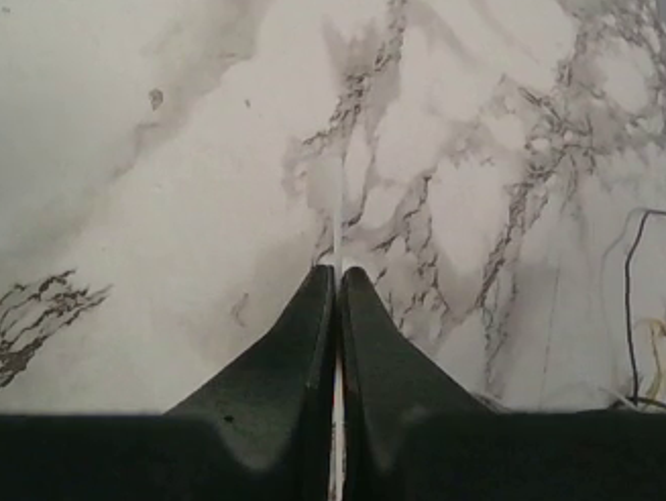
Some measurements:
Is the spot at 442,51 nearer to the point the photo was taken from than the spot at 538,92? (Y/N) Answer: Y
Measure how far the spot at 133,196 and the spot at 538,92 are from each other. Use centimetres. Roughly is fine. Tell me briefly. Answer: distance from the spot at 133,196 to the spot at 538,92 is roughly 26 cm
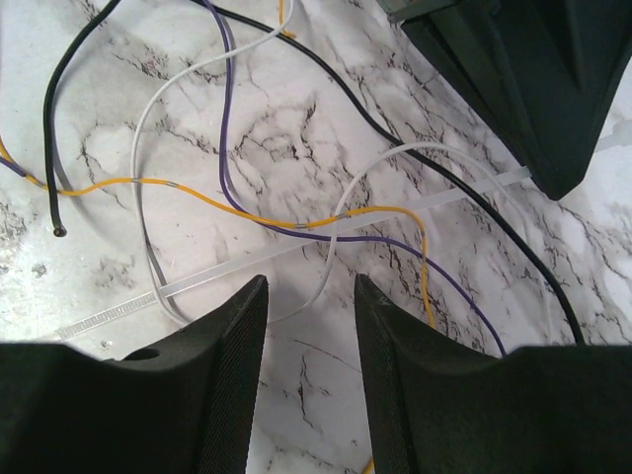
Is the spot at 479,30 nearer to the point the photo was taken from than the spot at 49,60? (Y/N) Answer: Y
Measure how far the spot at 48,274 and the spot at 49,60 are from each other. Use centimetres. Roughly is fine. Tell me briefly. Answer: distance from the spot at 48,274 to the spot at 49,60 is roughly 9 cm
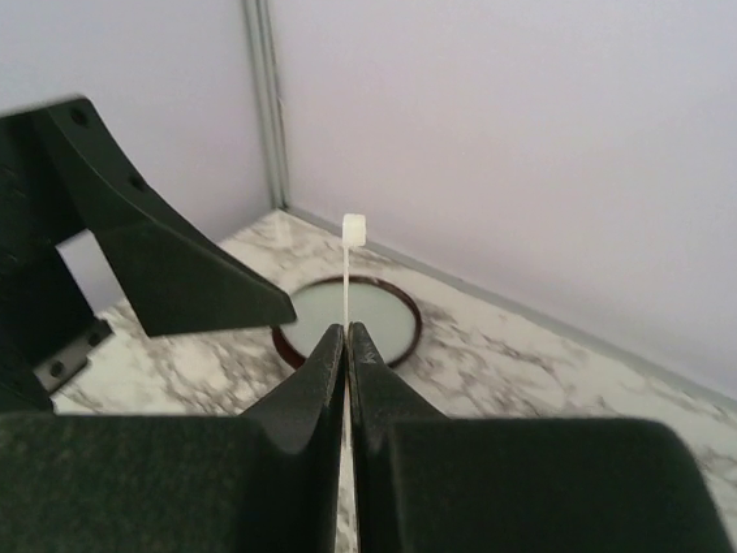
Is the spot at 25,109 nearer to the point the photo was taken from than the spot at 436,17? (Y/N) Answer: Y
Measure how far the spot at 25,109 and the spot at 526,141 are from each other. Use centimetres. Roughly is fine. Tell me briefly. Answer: distance from the spot at 25,109 to the spot at 526,141 is roughly 58 cm
